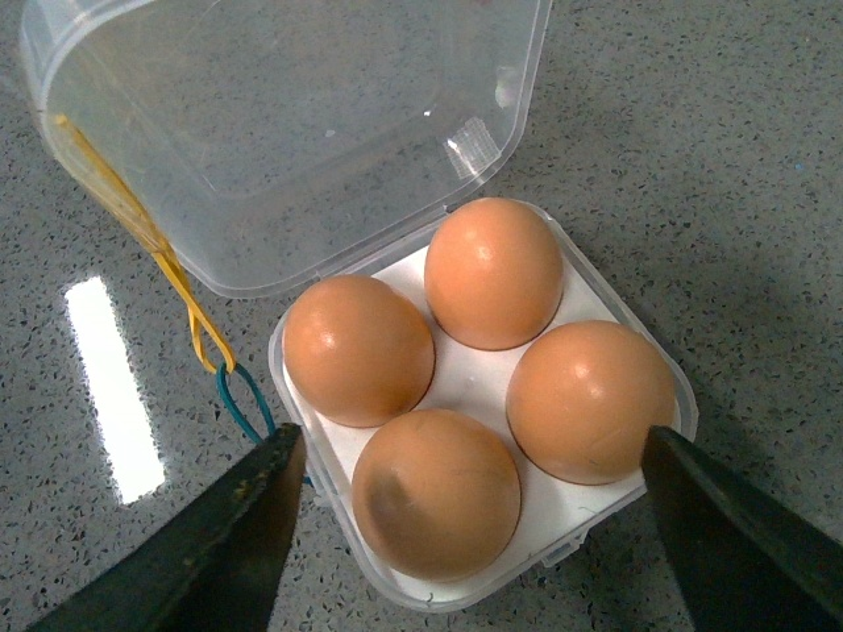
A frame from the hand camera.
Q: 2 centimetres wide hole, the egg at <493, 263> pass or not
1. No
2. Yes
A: 1.
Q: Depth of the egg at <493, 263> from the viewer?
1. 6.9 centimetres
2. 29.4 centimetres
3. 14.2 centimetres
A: 3.
